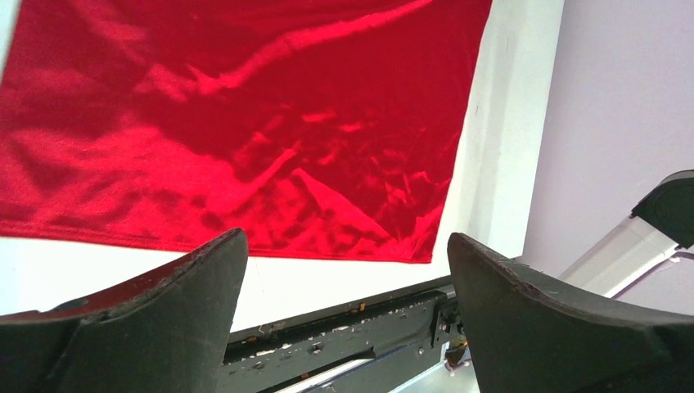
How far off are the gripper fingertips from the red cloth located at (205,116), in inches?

6.6

